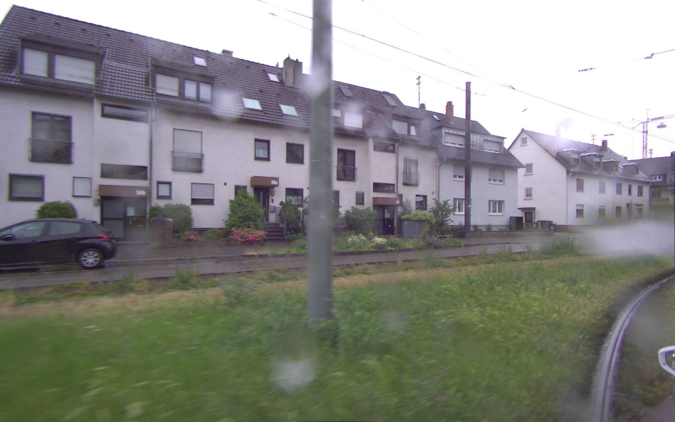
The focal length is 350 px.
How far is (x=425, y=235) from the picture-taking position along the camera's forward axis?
60.2 ft

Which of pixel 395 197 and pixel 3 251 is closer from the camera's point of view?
pixel 3 251

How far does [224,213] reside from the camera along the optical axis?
19.8m

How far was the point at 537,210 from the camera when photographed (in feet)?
130

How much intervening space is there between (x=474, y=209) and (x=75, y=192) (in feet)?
91.9

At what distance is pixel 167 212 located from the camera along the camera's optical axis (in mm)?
17084

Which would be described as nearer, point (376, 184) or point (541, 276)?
point (541, 276)

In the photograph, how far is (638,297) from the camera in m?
6.25

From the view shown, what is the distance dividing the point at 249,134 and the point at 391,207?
11.2 metres

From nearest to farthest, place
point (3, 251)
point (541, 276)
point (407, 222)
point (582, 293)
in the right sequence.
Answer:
point (582, 293) < point (541, 276) < point (3, 251) < point (407, 222)

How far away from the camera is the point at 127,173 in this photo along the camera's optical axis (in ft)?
62.3

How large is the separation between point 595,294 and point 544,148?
38.6 m

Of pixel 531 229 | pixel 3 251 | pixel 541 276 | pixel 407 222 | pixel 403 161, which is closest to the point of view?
pixel 541 276

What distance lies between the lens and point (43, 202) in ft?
51.6

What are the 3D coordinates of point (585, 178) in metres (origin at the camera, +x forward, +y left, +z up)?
(39.52, -28.05, 3.82)

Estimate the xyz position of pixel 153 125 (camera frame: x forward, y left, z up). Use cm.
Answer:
(1803, 970, 439)

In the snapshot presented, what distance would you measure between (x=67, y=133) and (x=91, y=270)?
32.7ft

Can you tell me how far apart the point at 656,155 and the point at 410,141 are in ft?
198

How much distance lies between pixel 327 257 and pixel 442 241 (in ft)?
52.8

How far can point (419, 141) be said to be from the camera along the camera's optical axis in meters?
26.6

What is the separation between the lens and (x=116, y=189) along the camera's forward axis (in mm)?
16317

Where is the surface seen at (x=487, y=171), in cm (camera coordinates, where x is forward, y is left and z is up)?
(3146, -1341, 370)

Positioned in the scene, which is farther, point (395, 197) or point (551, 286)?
point (395, 197)
